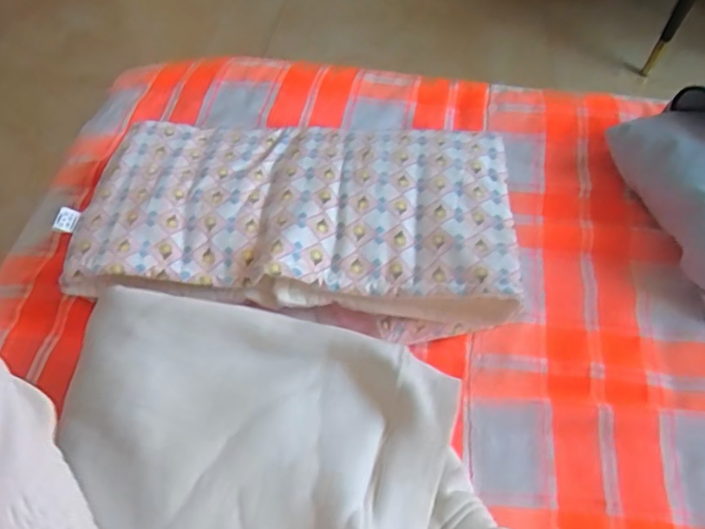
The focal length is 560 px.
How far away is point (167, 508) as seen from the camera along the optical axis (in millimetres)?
375

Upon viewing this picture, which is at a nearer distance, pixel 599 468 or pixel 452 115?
pixel 599 468

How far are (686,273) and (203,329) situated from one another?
0.455 m

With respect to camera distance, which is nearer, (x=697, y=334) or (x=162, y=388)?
(x=162, y=388)

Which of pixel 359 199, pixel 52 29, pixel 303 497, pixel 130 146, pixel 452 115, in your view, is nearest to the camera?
pixel 303 497

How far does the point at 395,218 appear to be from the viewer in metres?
0.511

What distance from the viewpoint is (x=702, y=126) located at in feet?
1.868

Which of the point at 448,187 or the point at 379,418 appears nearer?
the point at 379,418

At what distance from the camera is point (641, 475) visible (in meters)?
0.451

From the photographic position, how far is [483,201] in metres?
0.523

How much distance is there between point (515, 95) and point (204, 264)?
440 millimetres

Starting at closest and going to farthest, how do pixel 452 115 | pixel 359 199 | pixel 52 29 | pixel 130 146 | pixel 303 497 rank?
pixel 303 497 → pixel 359 199 → pixel 130 146 → pixel 452 115 → pixel 52 29

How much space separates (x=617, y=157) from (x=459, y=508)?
0.414 meters

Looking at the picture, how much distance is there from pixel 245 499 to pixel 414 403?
13.5 cm

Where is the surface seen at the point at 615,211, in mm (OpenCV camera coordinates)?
(280, -57, 599)

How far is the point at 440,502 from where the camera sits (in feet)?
1.364

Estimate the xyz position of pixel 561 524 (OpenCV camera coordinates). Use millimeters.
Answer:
(160, 199, 431)

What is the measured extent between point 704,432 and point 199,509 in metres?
0.403

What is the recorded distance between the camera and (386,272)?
0.489 meters

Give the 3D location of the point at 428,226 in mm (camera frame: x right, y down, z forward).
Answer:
(69, -34, 507)

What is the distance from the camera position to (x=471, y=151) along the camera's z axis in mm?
566

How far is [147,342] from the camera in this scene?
1.413 feet

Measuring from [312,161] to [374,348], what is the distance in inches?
8.46
